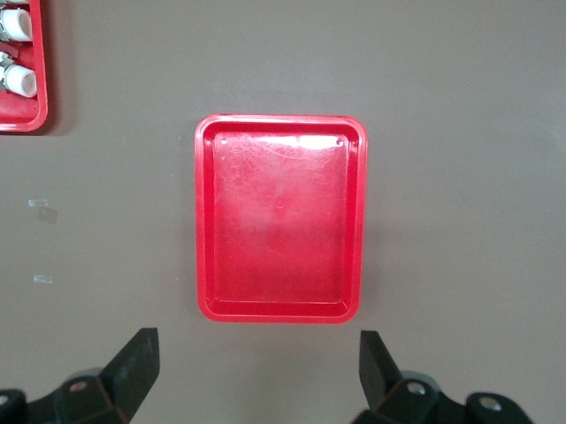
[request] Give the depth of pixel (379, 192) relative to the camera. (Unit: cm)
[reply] 56.0 cm
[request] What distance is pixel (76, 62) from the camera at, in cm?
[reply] 53.3 cm
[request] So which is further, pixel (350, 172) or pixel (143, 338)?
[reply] pixel (350, 172)
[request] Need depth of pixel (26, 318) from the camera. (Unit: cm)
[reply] 59.1 cm
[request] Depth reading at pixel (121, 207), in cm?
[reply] 56.5 cm
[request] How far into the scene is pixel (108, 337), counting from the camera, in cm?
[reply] 59.6 cm
